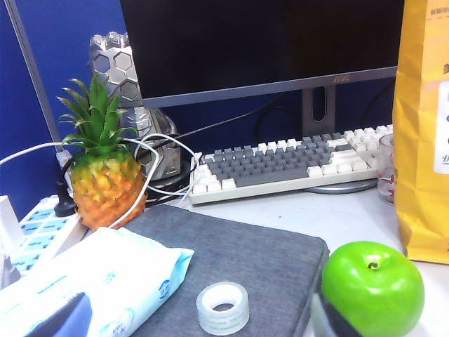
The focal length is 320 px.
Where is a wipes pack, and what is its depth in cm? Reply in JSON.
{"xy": [106, 280], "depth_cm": 29.4}
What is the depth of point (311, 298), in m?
0.303
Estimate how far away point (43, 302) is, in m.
0.274
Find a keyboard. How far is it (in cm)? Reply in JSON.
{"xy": [281, 164], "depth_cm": 54.2}
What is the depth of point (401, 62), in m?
0.306
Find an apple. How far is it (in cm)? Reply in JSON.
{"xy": [372, 287], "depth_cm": 24.4}
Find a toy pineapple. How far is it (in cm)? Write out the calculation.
Position in the image: (106, 183)
Opposite edges: (78, 80), (117, 219)
Size in pixels = √((117 - 78)² + (219 - 80)²) = 144 px
Real size ≈ 19.3 cm
Depth = focal length · real size / size in pixels = 320 · 19.3 / 144 = 42.9 cm
